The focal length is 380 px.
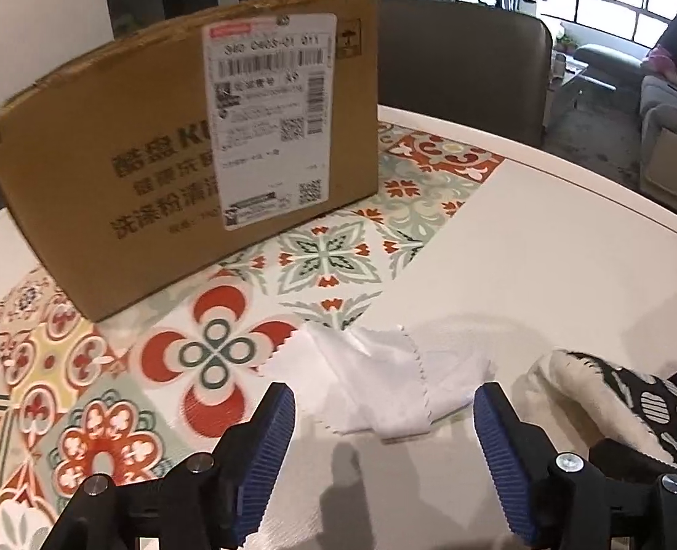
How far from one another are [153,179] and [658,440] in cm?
25.3

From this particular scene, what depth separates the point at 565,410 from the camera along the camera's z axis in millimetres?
145

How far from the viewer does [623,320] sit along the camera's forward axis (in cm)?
17.6

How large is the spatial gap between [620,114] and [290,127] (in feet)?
10.992

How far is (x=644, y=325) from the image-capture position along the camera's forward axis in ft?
0.560

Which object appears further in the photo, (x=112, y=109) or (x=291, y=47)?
(x=291, y=47)

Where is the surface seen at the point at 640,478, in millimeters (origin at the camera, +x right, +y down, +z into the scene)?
(89, 61, 74)

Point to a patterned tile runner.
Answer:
(19, 399)

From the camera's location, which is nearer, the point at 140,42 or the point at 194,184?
the point at 140,42

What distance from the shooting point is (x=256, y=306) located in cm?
21.2

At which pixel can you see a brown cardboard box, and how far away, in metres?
(191, 147), 0.183 metres

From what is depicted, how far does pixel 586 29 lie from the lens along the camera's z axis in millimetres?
3385

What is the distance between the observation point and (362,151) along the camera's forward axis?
0.802 ft

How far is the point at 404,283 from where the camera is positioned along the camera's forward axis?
0.213 m

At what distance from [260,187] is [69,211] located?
0.375 ft

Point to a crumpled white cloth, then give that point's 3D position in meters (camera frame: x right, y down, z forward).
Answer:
(400, 387), at (0.026, 0.048, 0.157)

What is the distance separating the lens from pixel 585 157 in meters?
1.709

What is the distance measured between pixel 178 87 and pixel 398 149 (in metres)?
0.218

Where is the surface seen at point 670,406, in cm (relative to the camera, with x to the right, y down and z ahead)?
(13.2, 5.2, 10.1)
